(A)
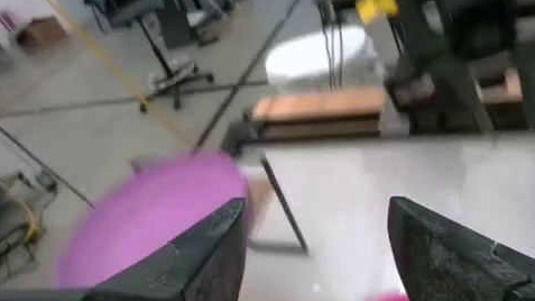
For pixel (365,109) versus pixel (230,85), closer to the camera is pixel (365,109).
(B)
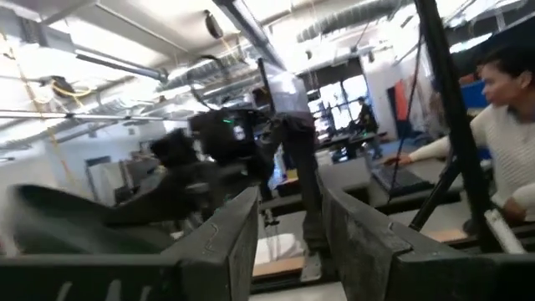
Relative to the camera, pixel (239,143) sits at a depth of 44.3 centimeters.
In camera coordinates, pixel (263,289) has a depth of 71.7 centimeters.
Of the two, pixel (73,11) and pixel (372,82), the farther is pixel (372,82).
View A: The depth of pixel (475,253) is 6.6 centimeters.
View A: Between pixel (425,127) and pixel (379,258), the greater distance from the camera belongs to pixel (425,127).
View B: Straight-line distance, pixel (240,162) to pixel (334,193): 35.9 centimeters.
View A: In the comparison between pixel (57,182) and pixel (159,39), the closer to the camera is pixel (57,182).
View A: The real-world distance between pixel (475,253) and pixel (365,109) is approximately 64.0 centimeters.
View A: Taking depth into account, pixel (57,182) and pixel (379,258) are 269.5 centimeters apart.
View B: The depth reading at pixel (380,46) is 513.1 centimeters.
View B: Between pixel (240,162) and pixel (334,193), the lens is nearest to pixel (334,193).
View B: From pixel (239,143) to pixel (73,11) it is 336.1 centimeters.
